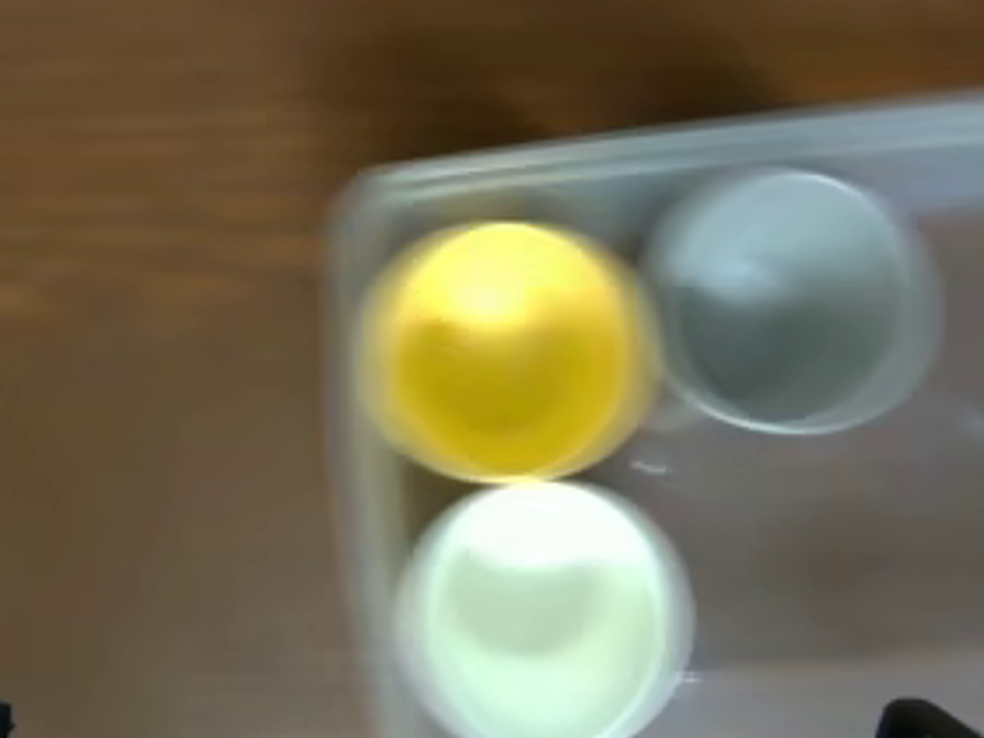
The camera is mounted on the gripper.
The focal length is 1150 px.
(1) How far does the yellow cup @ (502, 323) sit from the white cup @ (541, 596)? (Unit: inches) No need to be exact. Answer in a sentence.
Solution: As the crow flies, the white cup @ (541, 596) to the yellow cup @ (502, 323) is 3 in.
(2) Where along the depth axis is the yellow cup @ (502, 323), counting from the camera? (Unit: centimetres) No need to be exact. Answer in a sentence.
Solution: The yellow cup @ (502, 323) is at a depth of 34 cm.
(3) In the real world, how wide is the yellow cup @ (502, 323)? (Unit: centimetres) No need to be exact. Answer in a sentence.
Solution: Width-wise, the yellow cup @ (502, 323) comes in at 8 cm.
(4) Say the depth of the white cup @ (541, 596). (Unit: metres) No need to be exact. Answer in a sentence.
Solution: Measured from the camera, the white cup @ (541, 596) is 0.33 m away.
